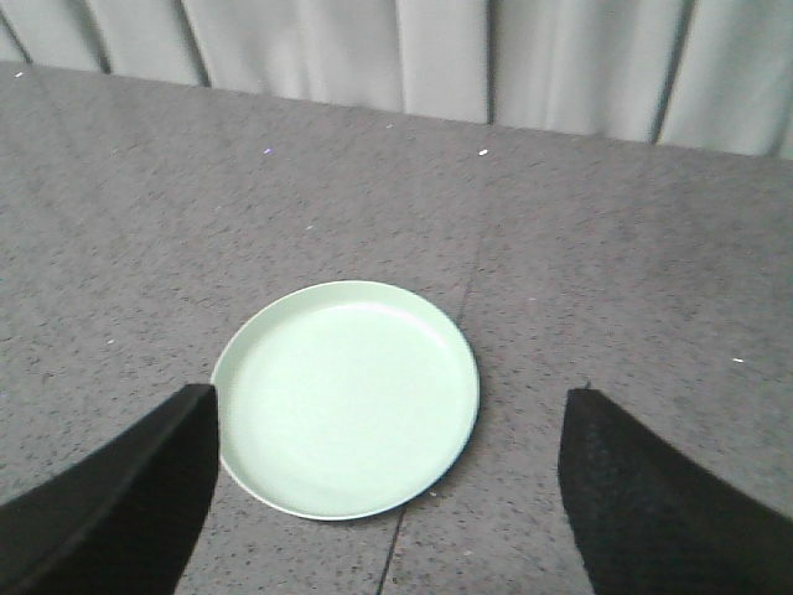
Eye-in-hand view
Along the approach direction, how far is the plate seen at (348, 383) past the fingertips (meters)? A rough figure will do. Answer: About 0.28 m.
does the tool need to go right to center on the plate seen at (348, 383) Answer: no
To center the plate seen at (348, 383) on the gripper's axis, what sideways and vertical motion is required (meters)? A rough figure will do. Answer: 0.03 m to the left and 0.16 m down.
